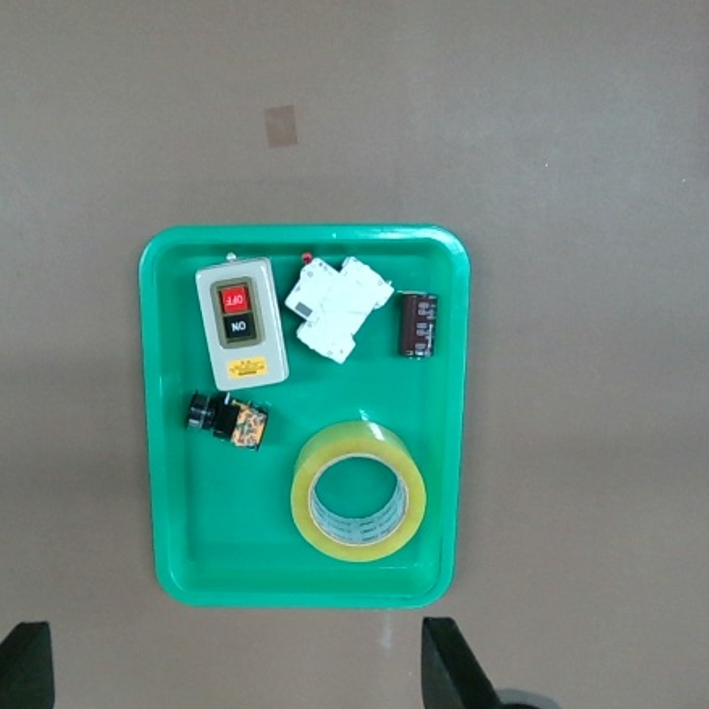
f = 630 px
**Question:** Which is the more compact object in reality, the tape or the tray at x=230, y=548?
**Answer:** The tape.

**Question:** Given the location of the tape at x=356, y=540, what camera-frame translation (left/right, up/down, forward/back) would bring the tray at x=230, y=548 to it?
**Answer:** Right 11.1 centimeters, up 1.9 centimeters and back 4.9 centimeters.

